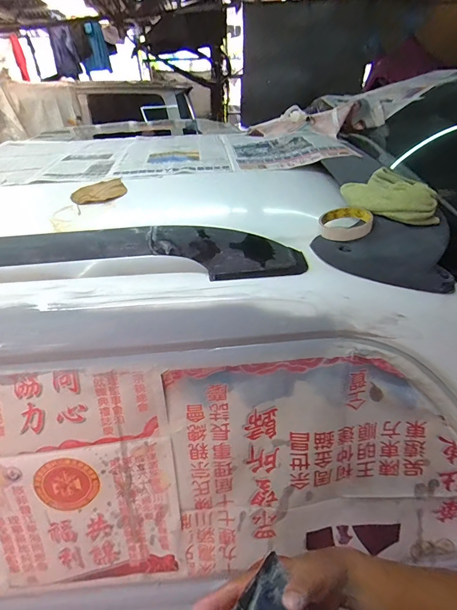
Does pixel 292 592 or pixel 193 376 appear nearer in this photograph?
pixel 292 592

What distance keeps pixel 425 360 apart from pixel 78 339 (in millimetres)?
509

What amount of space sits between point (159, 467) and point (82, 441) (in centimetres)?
12.7

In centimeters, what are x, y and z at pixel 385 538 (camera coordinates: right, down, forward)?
(27.2, 40.3, 59.6)

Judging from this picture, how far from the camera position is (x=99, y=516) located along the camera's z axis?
0.560m

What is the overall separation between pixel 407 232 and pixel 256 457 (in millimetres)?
429

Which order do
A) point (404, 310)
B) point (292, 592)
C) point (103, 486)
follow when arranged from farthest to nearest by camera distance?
point (103, 486) → point (404, 310) → point (292, 592)

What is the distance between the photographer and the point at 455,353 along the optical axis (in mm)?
521

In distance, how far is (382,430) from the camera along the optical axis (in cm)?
55.3

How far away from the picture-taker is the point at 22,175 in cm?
87.9

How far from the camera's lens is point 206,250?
0.511 m

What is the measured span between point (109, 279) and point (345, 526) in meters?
0.575

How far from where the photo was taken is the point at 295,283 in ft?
1.657

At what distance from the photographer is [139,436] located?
0.530 meters

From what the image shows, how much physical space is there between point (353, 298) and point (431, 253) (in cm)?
14.8

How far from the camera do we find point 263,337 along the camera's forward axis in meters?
0.488

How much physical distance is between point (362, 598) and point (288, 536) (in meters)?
0.211

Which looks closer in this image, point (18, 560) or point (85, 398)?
point (85, 398)

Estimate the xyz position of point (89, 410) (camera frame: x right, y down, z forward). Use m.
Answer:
(-0.205, 0.156, 0.509)

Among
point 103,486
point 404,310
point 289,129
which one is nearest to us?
point 404,310

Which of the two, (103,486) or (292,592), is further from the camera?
(103,486)

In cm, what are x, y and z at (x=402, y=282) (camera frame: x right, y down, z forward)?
(25.3, -3.2, 50.2)

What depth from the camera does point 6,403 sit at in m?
0.498
